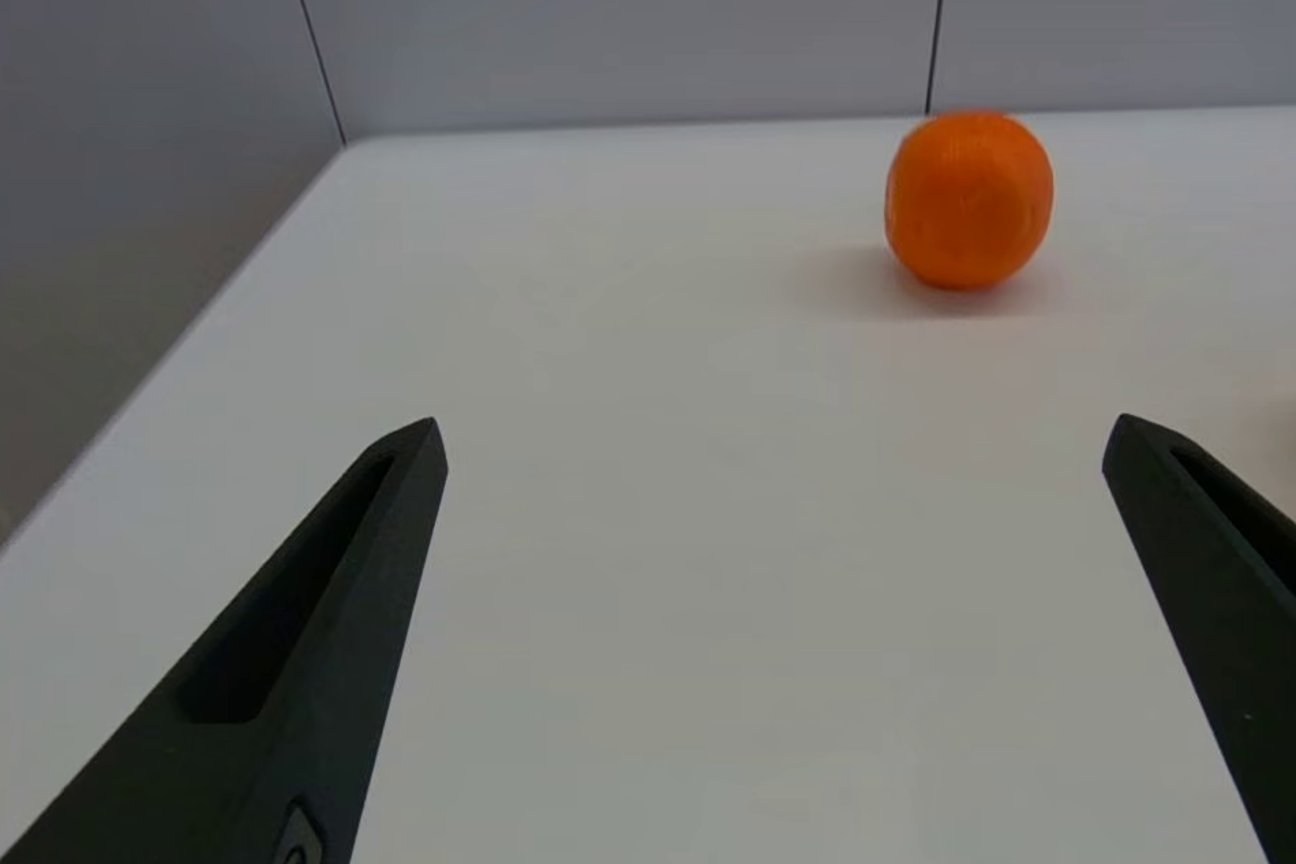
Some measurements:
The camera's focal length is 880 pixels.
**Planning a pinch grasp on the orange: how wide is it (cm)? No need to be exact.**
7

